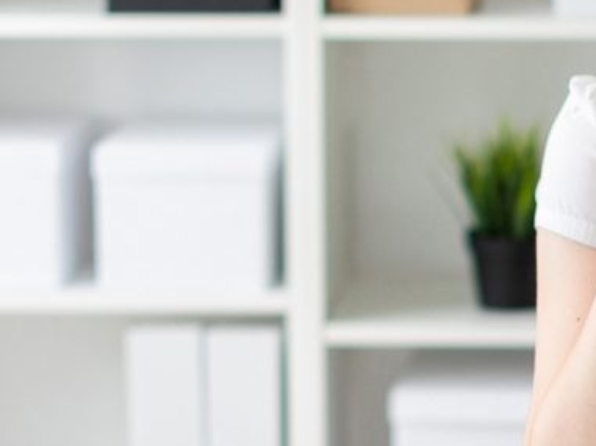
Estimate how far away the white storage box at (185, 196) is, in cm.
421.4
